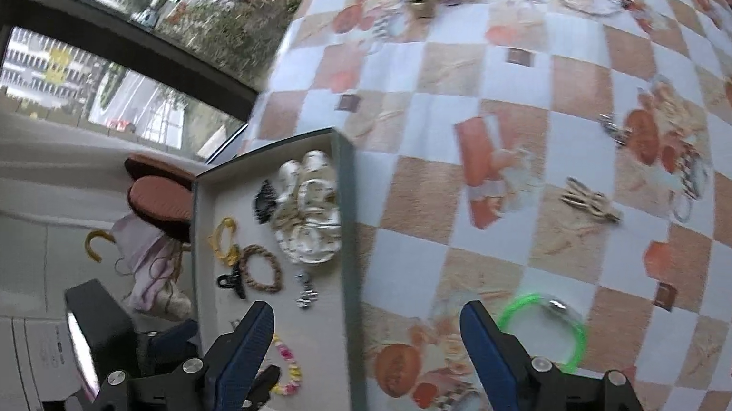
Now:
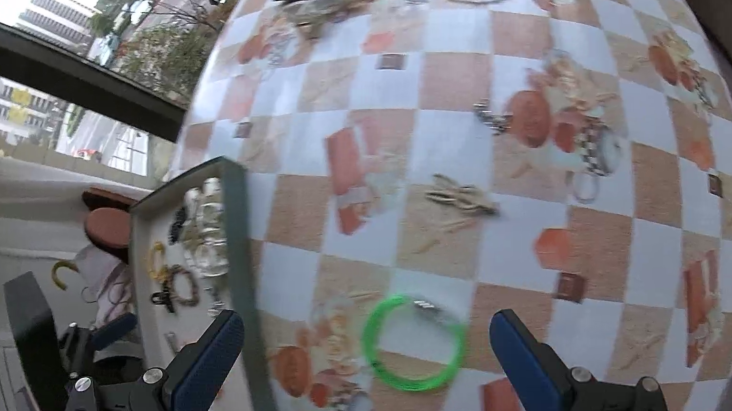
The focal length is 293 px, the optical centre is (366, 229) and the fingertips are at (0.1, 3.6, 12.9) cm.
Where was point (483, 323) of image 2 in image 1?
[598, 325]
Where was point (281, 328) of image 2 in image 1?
[389, 323]
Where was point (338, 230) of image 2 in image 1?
[469, 222]
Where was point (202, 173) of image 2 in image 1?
[301, 144]
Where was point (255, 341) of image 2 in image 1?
[357, 337]
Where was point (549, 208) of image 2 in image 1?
[656, 223]
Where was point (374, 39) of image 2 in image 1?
[495, 30]
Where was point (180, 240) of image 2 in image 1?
[273, 218]
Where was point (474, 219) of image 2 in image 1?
[600, 225]
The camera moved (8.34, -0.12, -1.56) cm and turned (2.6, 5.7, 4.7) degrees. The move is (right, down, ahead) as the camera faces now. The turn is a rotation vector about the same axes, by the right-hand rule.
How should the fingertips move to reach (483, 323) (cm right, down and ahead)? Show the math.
Same point in image 1: (598, 325)
Lens distortion: too large to triangulate
Estimated depth ≈ 19.5 cm
Right of the camera ≈ 8.6 cm
Down from the camera ≈ 6.9 cm
Offset = (right, down, depth) − fingertips = (8.6, 6.9, 19.5) − (0.1, 3.6, 12.9) = (8.5, 3.3, 6.6) cm
Between the fingers? no
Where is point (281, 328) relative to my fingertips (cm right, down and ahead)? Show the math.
Same point in image 1: (389, 323)
Lens distortion: too large to triangulate
Estimated depth ≈ 25.4 cm
Right of the camera ≈ -7.9 cm
Down from the camera ≈ 9.2 cm
Offset = (right, down, depth) − fingertips = (-7.9, 9.2, 25.4) − (0.1, 3.6, 12.9) = (-8.0, 5.6, 12.5) cm
Between the fingers? no
